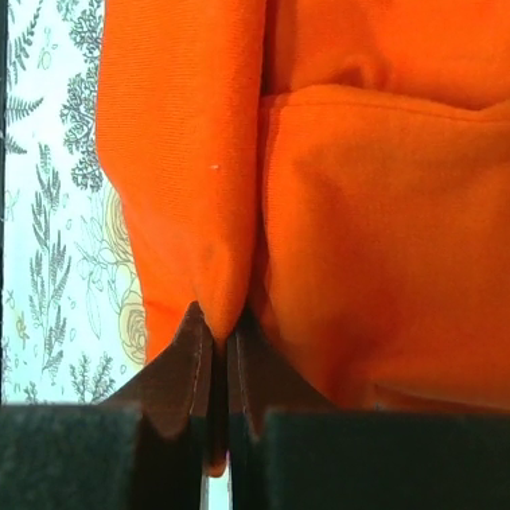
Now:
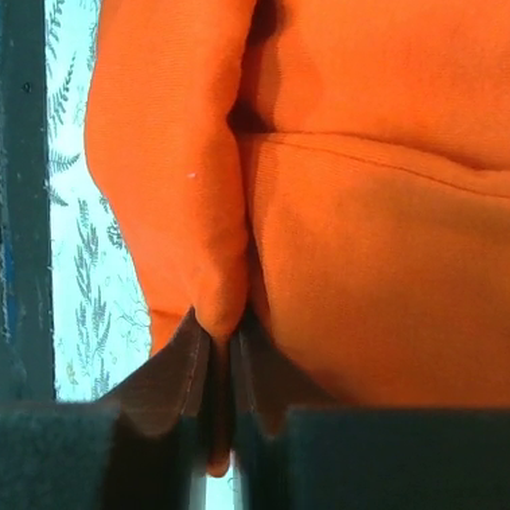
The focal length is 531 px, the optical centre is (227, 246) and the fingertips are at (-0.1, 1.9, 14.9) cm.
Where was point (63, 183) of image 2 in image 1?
[23, 130]
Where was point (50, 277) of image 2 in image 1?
[1, 230]
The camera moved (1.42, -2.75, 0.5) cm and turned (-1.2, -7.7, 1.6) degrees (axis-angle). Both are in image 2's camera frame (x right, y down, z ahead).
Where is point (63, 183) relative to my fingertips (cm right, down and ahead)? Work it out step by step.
In image 1: (23, 130)
Lens distortion: small
Corrected for the turn = (23, 130) rotated by (1.2, 7.7, -1.6) degrees = (97, 128)
Parallax in y = 128 − 183 = -55 px
Pixels from centre = 128 − 246 = -118 px
Depth = (focal length × move down − pixels from centre × move ahead) ÷ parallax = (531 × (-2.75) − (-118) × 0.5) ÷ (-55) = (-1460.25 − (-59)) ÷ (-55) = -1401.25 ÷ (-55) = 25.5 cm
Right of the camera = (x − centre x) × depth ÷ focal length = (63 − 227) × 25.5 ÷ 531 = -7.9 cm
Down from the camera = (y − centre y) × depth ÷ focal length = (183 − 246) × 25.5 ÷ 531 = -3.0 cm
Offset = (right, down, depth) − fingertips = (-7.9, -3.0, 25.5) − (-0.1, 1.9, 14.9) = (-7.8, -4.9, 10.6) cm
Between the fingers? no
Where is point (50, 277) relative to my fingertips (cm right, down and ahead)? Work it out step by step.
In image 1: (1, 230)
Lens distortion: small
Corrected for the turn = (1, 230) rotated by (1.2, 7.7, -1.6) degrees = (81, 225)
Parallax in y = 225 − 277 = -52 px
Pixels from centre = 225 − 246 = -21 px
Depth = (focal length × move down − pixels from centre × move ahead) ÷ parallax = (531 × (-2.75) − (-21) × 0.5) ÷ (-52) = (-1460.25 − (-10.5)) ÷ (-52) = -1449.75 ÷ (-52) = 27.9 cm
Right of the camera = (x − centre x) × depth ÷ focal length = (50 − 227) × 27.9 ÷ 531 = -9.3 cm
Down from the camera = (y − centre y) × depth ÷ focal length = (277 − 246) × 27.9 ÷ 531 = 1.6 cm
Offset = (right, down, depth) − fingertips = (-9.3, 1.6, 27.9) − (-0.1, 1.9, 14.9) = (-9.2, -0.3, 13.0) cm
Between the fingers? no
